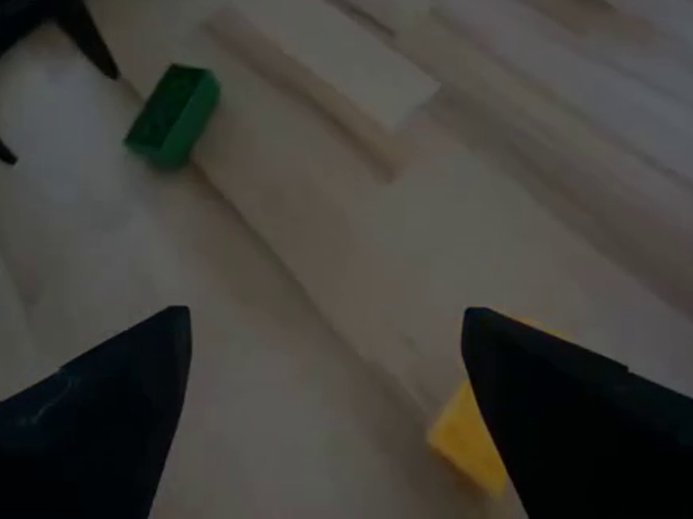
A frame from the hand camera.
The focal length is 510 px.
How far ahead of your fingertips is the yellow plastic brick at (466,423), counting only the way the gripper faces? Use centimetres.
6.4 cm.
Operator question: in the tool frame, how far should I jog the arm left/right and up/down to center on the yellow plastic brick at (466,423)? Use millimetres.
Right: 60 mm, down: 81 mm.
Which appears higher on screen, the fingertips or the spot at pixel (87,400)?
The fingertips.
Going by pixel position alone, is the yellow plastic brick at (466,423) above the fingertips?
No.
